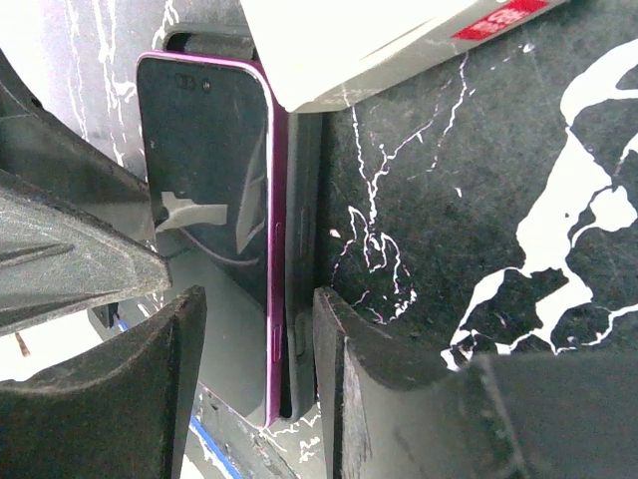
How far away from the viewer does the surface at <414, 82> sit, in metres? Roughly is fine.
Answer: 0.11 m
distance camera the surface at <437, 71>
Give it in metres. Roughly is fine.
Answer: 0.10 m
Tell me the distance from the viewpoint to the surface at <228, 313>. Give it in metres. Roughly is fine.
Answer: 0.16 m
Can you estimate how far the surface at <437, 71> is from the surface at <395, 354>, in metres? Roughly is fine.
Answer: 0.06 m
